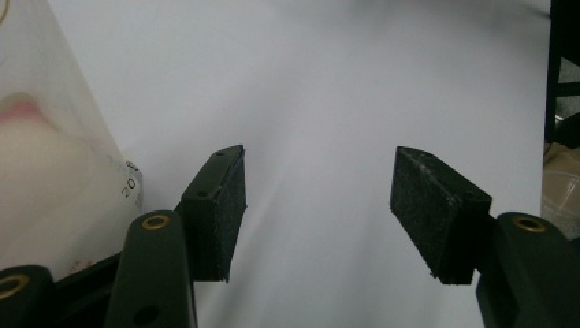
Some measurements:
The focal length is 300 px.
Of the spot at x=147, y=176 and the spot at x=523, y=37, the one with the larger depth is the spot at x=523, y=37.
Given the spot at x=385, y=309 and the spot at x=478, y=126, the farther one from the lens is the spot at x=478, y=126.
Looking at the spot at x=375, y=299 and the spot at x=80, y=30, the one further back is the spot at x=80, y=30.
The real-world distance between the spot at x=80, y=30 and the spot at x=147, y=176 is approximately 4.4 inches.
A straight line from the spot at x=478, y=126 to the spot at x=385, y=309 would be 6.0 inches long.
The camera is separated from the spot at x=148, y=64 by 7.3 inches.
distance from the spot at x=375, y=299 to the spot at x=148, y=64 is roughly 7.6 inches
